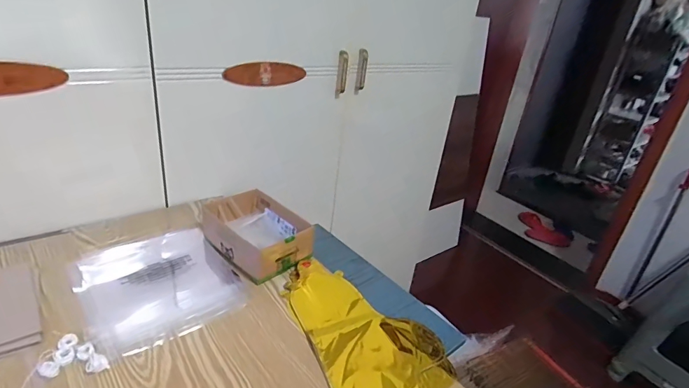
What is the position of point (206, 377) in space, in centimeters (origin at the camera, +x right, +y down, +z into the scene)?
(-17.5, 23.4, 50.5)

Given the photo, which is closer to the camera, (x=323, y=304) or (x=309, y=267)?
(x=323, y=304)

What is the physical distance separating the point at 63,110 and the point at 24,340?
0.373 metres

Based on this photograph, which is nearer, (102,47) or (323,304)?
(323,304)

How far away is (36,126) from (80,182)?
0.119 m

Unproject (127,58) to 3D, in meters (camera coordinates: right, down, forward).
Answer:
(-0.407, -0.255, 0.746)

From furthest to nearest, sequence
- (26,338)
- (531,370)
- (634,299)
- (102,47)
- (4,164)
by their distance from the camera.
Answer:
(634,299)
(531,370)
(102,47)
(4,164)
(26,338)

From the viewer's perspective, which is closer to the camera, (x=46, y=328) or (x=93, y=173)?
(x=46, y=328)

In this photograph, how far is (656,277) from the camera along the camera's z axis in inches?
80.62

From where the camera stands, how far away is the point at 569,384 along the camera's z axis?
2.959 ft

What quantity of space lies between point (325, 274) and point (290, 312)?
0.104 metres

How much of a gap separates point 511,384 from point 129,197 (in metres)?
0.909

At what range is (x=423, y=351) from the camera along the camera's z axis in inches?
23.14

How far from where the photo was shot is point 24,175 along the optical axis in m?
0.679

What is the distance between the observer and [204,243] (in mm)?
751

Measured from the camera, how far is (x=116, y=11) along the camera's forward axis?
0.702 meters

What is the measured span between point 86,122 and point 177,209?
244mm

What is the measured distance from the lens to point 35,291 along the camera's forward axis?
1.952 ft

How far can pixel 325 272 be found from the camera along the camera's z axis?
70.4 cm

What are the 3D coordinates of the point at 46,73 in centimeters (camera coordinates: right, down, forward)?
(-48.1, -19.5, 64.0)

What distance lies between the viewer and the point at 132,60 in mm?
747

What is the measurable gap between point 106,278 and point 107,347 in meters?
0.152

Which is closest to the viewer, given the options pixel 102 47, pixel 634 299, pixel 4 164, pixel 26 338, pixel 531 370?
pixel 26 338
